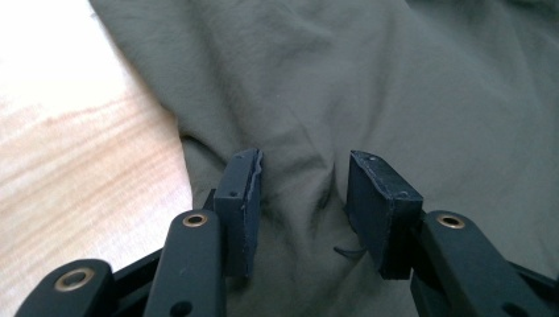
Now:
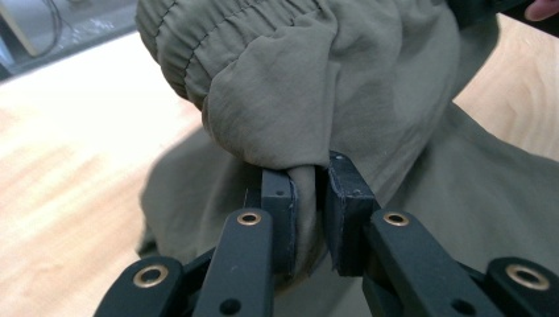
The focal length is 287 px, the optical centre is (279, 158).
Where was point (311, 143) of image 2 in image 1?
moved
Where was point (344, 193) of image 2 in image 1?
on the gripper
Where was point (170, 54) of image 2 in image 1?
moved
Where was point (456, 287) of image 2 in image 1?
on the gripper
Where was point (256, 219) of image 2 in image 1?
on the gripper
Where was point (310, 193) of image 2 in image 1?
moved
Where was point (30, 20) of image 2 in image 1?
out of view
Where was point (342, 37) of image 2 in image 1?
out of view
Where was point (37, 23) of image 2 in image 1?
out of view
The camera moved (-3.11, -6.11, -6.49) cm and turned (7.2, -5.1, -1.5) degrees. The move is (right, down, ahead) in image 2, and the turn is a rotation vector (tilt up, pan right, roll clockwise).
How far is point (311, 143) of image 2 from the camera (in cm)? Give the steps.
In image 1: it moved, so can't triangulate
Depth: about 9.2 cm
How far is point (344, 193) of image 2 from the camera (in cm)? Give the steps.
In image 1: it moves with the camera, so can't triangulate
Depth: about 7.8 cm
